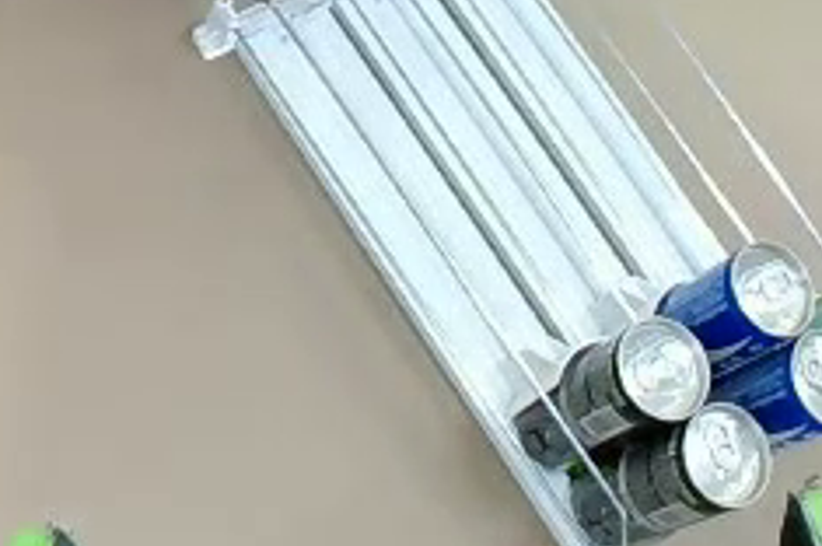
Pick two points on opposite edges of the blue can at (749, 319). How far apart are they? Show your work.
Real span ≈ 5.0 cm
Edges: (717, 266), (768, 350)
Span in the image = √((768 - 717)² + (350 - 266)²) = 98 px
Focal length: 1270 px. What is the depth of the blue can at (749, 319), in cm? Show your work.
Distance from the camera = focal length · real span / span in the image = 1270 · 5.0 / 98 = 64.8 cm
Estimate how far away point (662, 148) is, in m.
0.809
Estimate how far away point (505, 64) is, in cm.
78.4
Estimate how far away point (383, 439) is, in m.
0.663
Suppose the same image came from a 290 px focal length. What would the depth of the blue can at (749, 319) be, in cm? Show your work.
Distance from the camera = focal length · real span / span in the image = 290 · 5.0 / 98 = 14.8 cm
